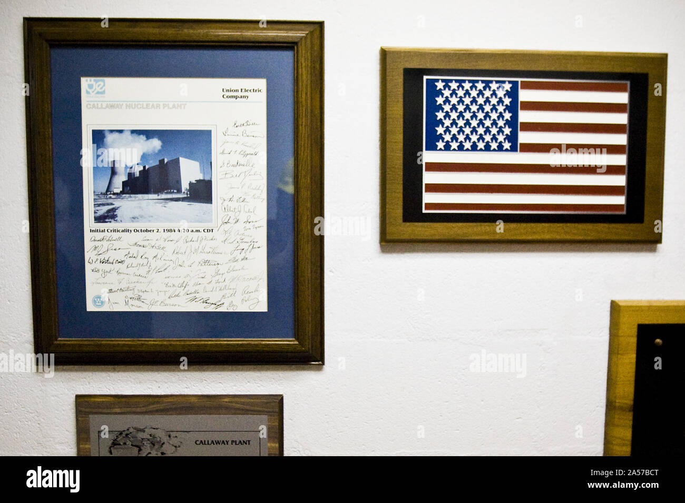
Measured from the camera, the framed photograph near (177, 190) is 571 millimeters away.
A straight line from the framed photograph near (177, 190) to the dark wooden frame near (303, 188) would be 151 millimeters long.
Straight-line distance, the framed american flag near (520, 146) to the point at (490, 390): 303 millimeters.
